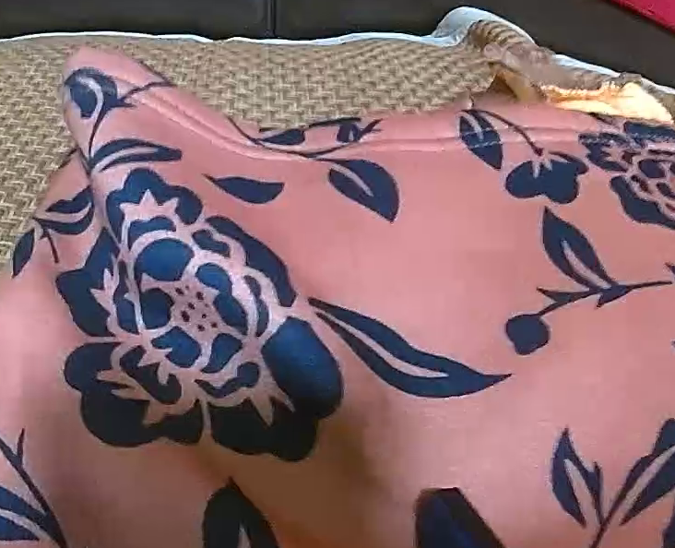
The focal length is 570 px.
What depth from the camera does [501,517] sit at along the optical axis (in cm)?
12.3

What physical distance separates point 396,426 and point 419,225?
69 mm

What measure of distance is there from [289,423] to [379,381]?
26 mm

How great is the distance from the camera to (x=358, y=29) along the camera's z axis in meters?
0.416

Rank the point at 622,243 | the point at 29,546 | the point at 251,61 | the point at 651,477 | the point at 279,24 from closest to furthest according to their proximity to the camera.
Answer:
1. the point at 29,546
2. the point at 651,477
3. the point at 622,243
4. the point at 251,61
5. the point at 279,24

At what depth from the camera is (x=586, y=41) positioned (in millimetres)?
418

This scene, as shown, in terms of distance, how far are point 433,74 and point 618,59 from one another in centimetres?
23.6

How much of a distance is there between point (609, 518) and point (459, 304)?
73 mm

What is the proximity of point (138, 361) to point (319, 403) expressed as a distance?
0.162 feet

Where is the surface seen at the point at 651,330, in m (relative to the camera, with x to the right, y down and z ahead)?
(0.102, 0.014, 0.160)

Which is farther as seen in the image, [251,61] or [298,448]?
[251,61]

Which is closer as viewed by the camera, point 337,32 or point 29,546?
point 29,546

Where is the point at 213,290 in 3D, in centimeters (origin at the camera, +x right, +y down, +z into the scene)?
(-3.4, 0.4, 15.1)

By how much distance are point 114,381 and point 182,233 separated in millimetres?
46

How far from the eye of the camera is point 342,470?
129mm

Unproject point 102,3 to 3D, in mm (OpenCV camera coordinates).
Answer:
(-171, -221, 384)

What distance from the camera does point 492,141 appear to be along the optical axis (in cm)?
21.0

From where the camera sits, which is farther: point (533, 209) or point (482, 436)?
point (533, 209)

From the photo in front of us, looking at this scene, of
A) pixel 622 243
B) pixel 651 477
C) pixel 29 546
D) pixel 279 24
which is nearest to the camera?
pixel 29 546

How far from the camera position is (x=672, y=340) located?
0.158 m

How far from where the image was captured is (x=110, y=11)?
1.270 feet

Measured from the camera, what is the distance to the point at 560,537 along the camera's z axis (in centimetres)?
12.0

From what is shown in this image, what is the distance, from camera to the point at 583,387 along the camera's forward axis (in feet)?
0.480
